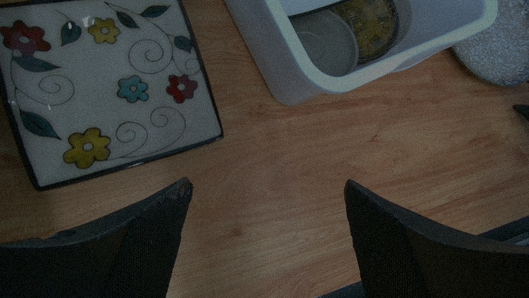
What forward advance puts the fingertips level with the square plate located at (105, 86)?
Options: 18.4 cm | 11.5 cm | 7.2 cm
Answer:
18.4 cm
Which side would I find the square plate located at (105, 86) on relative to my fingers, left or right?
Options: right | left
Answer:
left
